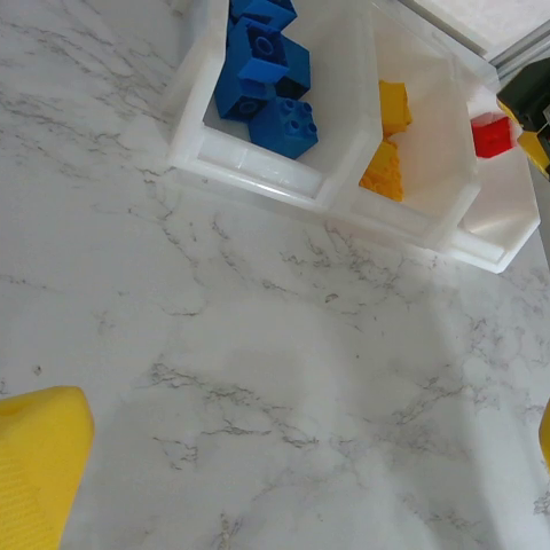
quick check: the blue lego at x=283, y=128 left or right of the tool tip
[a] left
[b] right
a
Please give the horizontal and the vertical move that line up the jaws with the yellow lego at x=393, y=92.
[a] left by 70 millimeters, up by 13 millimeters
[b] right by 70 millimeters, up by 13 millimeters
b
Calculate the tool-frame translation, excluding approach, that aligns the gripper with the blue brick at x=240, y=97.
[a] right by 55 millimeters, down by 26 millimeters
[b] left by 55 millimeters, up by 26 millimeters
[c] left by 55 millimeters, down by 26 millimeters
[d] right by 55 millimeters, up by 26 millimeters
b
